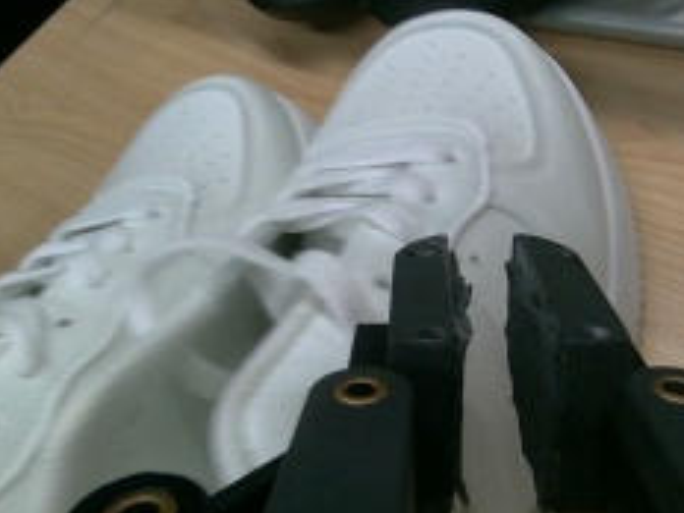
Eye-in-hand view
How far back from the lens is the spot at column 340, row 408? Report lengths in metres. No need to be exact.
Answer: Depth: 0.07 m.
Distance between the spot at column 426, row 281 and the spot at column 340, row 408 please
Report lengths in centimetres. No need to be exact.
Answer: About 3 cm, straight-line.
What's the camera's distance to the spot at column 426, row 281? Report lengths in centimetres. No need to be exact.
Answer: That's 9 cm.
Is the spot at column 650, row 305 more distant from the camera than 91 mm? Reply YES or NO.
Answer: YES
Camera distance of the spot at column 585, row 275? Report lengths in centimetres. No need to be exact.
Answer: The camera is 9 cm from the spot at column 585, row 275.
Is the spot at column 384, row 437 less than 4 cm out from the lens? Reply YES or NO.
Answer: NO
